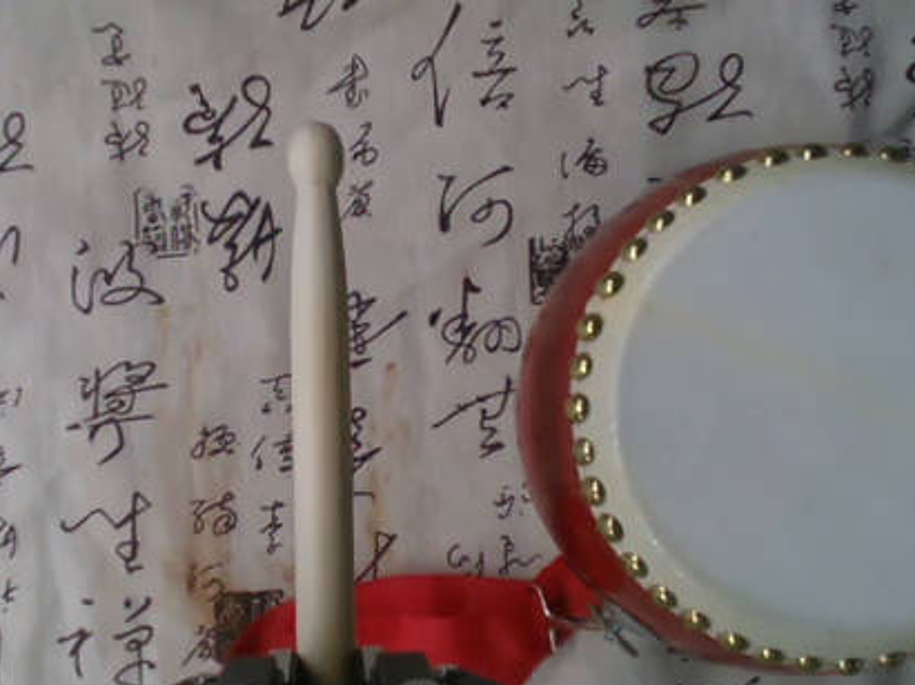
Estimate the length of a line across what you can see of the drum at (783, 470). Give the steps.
True size ≈ 16.5 cm
Edges: (783, 147), (783, 672)
Size in the image = 672 - 147 = 525 px
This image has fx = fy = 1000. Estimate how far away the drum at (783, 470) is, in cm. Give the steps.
Distance = focal length × true size / size in the image = 1000 × 16.5 / 525 = 31.4 cm
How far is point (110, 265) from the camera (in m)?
0.44
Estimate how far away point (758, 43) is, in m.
0.42
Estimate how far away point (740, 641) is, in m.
0.31
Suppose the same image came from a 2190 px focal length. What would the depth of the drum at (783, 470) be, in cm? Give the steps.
Distance = focal length × true size / size in the image = 2190 × 16.5 / 525 = 68.8 cm
